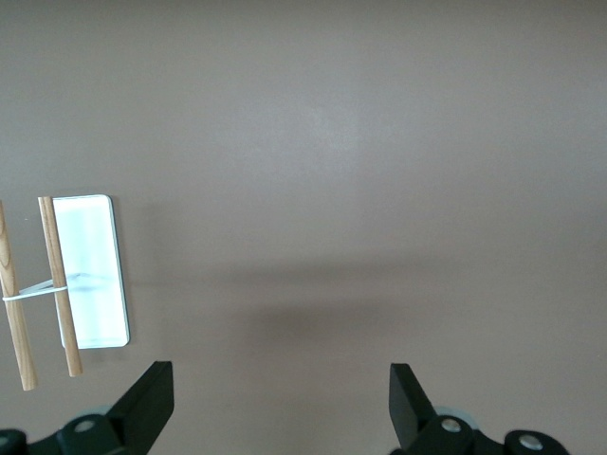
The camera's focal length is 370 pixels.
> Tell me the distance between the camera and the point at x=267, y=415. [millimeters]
598 millimeters.
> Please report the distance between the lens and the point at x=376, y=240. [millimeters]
Roughly 551 millimeters.
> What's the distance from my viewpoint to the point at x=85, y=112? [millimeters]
Around 537 millimeters.
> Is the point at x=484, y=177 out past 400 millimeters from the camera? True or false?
true
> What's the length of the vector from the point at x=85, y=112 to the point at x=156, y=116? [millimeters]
107 millimeters
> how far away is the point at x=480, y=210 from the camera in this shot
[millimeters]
540 millimeters from the camera.
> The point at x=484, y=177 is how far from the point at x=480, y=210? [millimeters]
Estimated: 49 millimeters.
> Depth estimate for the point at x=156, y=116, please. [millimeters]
The camera is 535 millimeters from the point at x=156, y=116.
